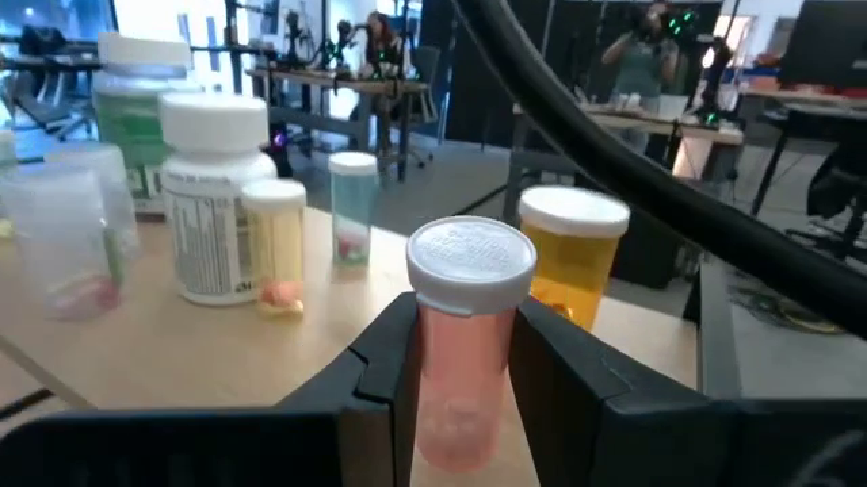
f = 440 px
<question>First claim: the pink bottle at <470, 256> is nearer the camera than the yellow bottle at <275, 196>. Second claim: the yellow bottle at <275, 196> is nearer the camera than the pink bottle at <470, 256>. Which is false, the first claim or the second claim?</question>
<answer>the second claim</answer>
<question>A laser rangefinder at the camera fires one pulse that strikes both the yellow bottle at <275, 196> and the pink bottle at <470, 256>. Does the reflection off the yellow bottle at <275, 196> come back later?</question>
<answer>yes</answer>
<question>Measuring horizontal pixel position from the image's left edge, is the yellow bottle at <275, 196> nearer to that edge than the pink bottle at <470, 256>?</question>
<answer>yes</answer>
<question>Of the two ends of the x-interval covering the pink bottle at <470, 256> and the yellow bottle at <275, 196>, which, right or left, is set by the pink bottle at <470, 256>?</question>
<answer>right</answer>
